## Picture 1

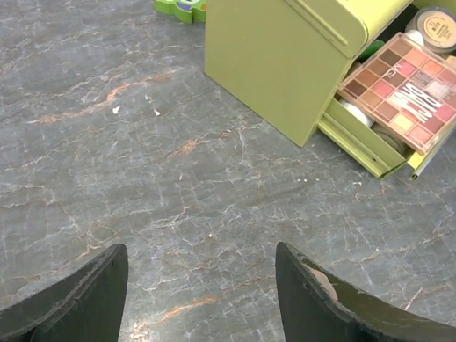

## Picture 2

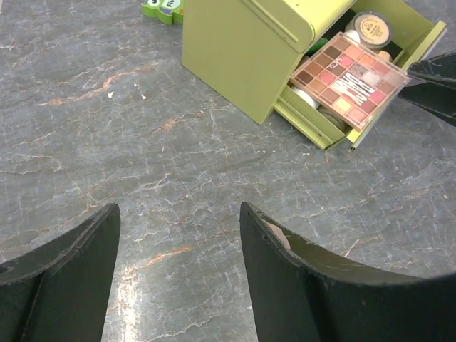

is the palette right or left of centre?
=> right
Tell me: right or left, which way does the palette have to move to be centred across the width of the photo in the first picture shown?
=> left
